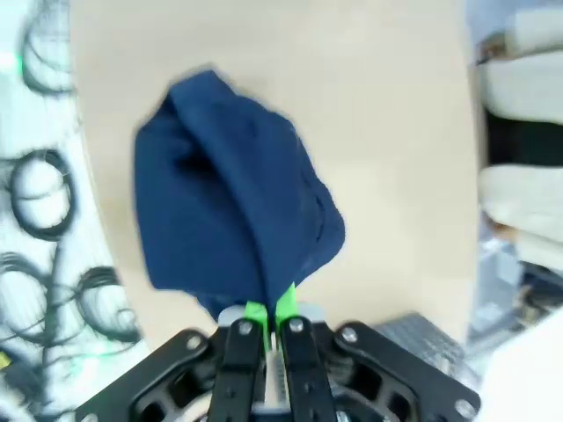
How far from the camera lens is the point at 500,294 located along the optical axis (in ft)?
5.36

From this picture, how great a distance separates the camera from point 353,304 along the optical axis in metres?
0.50

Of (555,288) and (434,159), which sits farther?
(555,288)

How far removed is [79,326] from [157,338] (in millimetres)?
273

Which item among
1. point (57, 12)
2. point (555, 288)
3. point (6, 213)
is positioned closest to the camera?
point (57, 12)

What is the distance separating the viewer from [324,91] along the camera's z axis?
40.1 centimetres

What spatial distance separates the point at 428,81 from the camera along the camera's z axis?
0.42 metres

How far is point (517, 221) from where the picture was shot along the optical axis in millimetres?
586

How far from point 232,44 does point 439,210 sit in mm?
400

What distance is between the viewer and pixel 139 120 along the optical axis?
373 mm

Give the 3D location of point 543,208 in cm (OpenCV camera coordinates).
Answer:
(51.3, -2.0, 48.1)

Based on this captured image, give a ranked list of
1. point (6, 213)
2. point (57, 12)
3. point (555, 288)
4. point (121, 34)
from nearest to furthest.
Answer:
point (121, 34) → point (57, 12) → point (6, 213) → point (555, 288)

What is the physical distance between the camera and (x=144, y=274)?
1.417ft

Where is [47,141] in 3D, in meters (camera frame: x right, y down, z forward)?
(-0.433, -0.145, 0.470)

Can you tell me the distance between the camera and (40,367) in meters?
0.57

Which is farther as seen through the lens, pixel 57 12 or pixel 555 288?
pixel 555 288

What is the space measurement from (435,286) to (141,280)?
48.9 centimetres

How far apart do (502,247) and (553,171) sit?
1388mm

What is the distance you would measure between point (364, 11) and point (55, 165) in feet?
1.89

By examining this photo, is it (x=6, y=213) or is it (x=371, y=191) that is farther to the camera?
(x=6, y=213)

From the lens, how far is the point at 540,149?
0.45 meters

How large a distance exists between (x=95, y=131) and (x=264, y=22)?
0.866 ft

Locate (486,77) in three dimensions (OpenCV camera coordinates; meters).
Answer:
(0.440, -0.305, 0.546)
